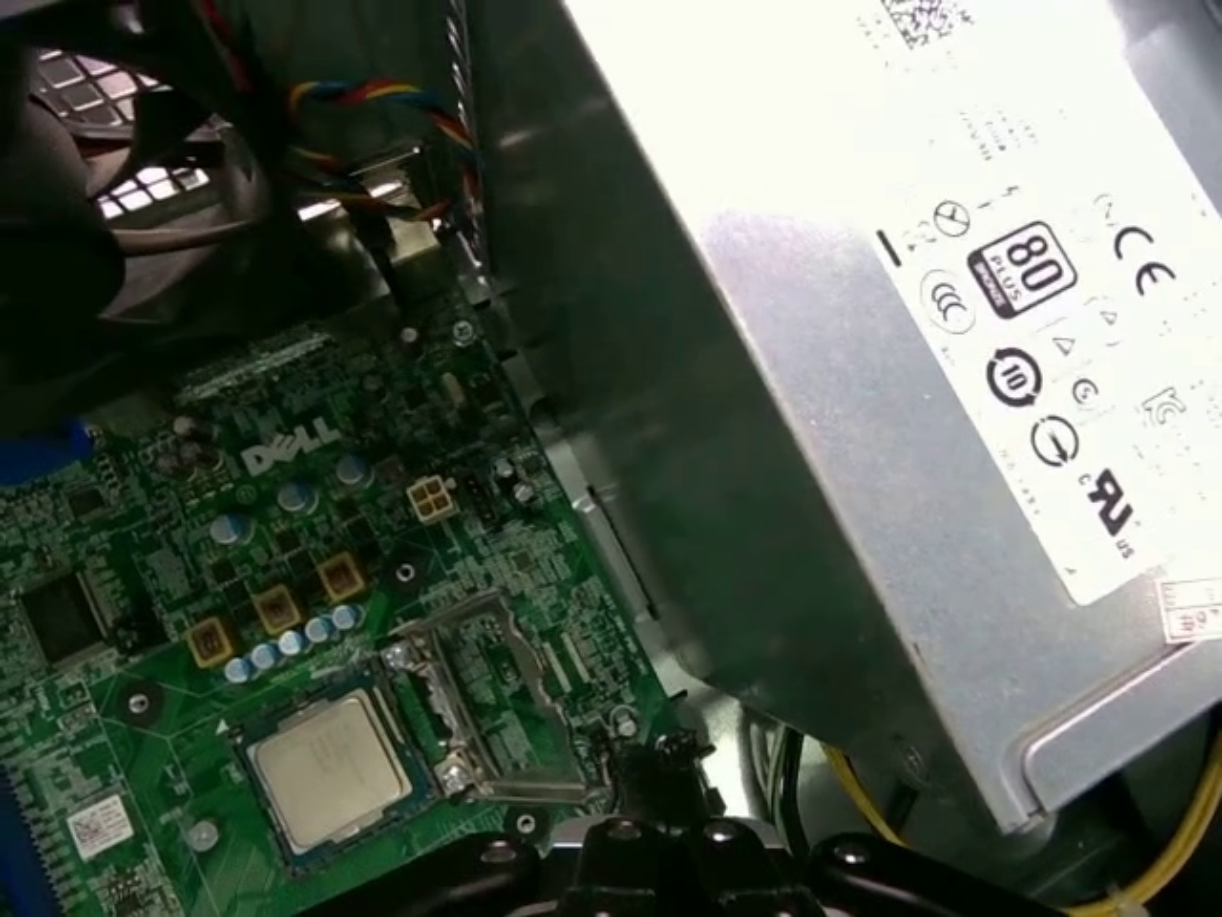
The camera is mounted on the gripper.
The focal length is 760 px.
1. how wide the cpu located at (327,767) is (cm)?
3.3 centimetres
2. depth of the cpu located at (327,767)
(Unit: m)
0.194 metres
